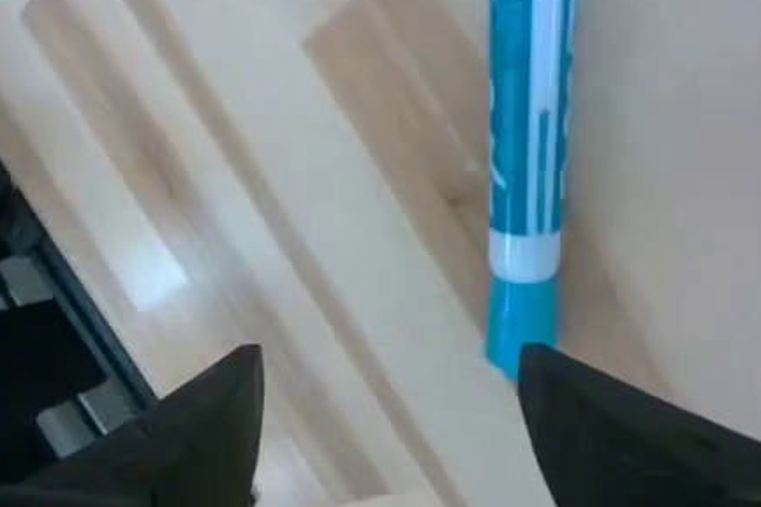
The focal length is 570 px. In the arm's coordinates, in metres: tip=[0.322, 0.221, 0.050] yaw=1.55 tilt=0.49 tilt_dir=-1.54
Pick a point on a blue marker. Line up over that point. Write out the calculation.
Blue marker: at (520, 199)
Where the gripper would land: (477, 262)
Error right in the image ~ 0.013 m
Error up in the image ~ 0.023 m
Image right, in the arm's axes = (cos(yaw), sin(yaw)) = (cos(1.55), sin(1.55)) = (0.021, 1.000)
Image up, in the arm's axes = (-sin(yaw), cos(yaw)) = (-1.000, 0.021)
Move = error right * image right + error up * image up = 0.013 * (0.021, 1.000) + 0.023 * (-1.000, 0.021) = (-0.023, 0.013) m
New position = tip + move = (0.322, 0.221) + (-0.023, 0.013) = (0.299, 0.234) m
Distance to move = sqrt((-0.023)**2 + 0.013**2) = 0.026 m
Lined up before the move (within 0.02 m)? 0.026 >= 0.02, so no
